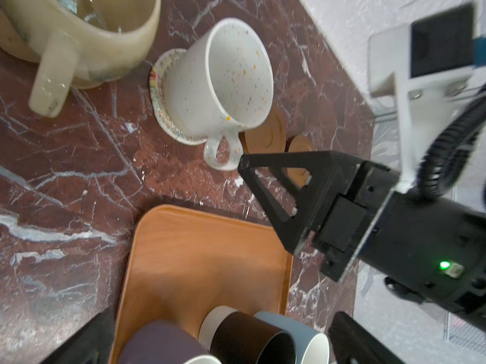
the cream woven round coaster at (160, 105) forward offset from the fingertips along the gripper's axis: 22 centimeters
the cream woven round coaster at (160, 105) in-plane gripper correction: 7 centimeters to the left, 6 centimeters up
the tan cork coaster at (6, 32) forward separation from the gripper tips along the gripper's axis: 15 centimeters
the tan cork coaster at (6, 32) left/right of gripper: left
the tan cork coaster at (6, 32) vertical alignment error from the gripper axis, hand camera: 12 centimeters up
